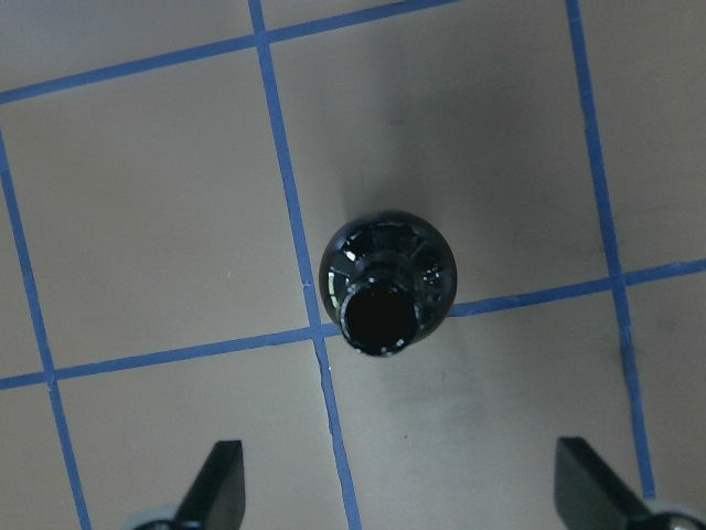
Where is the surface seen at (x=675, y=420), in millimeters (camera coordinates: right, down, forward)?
(254, 122, 406)

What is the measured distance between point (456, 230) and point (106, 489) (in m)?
0.374

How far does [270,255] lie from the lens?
419mm

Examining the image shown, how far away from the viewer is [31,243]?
0.432 meters

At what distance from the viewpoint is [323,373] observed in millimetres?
424

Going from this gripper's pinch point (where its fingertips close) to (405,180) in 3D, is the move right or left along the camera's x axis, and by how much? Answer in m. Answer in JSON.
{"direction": "right", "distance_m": 0.027}

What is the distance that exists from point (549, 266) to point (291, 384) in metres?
0.230

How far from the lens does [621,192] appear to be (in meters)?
0.395

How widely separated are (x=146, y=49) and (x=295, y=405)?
31.5cm

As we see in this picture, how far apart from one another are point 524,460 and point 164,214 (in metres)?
0.357

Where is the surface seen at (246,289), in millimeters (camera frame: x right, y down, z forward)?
(-90, 19, 422)

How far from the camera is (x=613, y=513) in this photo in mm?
112

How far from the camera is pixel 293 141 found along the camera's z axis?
16.12 inches

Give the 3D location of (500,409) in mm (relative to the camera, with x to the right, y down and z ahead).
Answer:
(117, 115, 415)

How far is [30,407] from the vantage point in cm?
44.6

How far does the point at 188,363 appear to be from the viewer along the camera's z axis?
1.415 feet

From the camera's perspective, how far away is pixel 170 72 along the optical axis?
1.350 feet

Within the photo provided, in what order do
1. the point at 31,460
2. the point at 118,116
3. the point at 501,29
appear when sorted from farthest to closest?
the point at 31,460
the point at 118,116
the point at 501,29

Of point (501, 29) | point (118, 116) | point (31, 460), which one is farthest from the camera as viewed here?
point (31, 460)

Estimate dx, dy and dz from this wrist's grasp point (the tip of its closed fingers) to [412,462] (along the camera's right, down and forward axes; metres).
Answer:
(0.034, 0.104, 0.264)

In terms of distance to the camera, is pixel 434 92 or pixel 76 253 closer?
pixel 434 92

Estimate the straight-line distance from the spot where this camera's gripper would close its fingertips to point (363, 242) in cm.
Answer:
11.5

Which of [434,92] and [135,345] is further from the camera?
[135,345]

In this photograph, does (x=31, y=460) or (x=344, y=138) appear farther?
(x=31, y=460)

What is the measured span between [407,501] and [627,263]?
0.860 ft

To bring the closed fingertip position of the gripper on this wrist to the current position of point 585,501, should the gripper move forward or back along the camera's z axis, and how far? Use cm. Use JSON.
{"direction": "back", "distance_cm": 3.4}

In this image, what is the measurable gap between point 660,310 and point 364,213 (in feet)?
0.800
